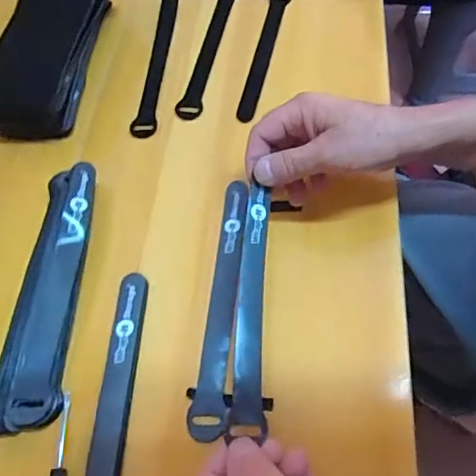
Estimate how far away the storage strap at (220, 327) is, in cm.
38.3
